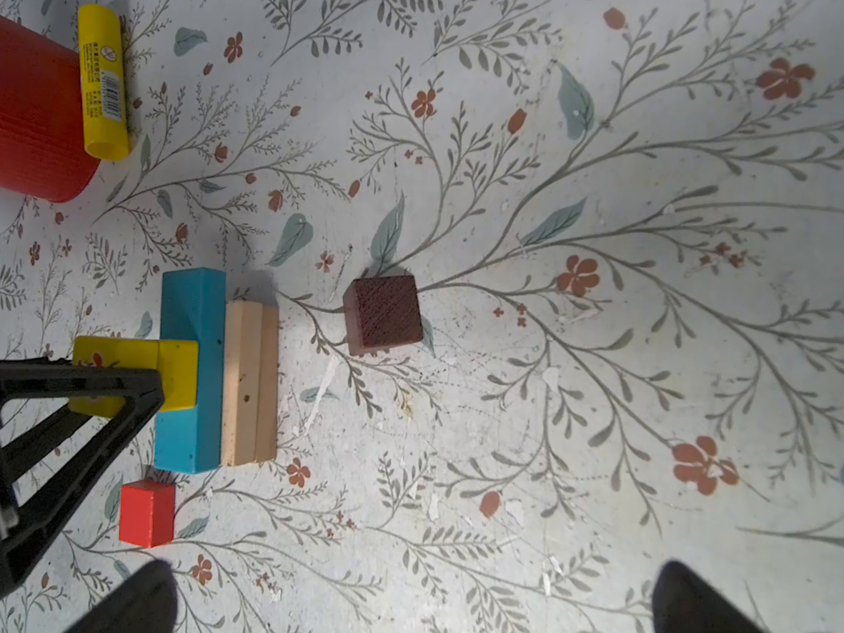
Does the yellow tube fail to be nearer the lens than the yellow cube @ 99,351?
Yes

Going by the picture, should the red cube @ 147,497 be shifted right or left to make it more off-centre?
Left

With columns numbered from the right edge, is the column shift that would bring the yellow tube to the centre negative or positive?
Negative

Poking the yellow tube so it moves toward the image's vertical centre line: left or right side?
Left

